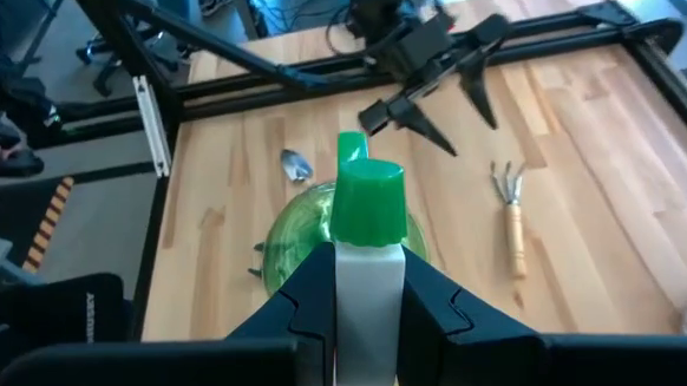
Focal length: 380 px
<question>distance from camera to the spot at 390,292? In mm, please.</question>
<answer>roughly 82 mm</answer>
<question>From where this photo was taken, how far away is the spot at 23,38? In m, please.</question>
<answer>roughly 2.408 m</answer>
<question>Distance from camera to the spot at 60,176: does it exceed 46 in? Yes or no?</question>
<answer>yes</answer>
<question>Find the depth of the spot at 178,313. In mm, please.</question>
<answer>roughly 467 mm</answer>
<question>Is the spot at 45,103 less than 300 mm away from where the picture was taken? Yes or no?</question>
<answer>no</answer>
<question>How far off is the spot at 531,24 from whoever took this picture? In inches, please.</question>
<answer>roughly 24.6 in</answer>
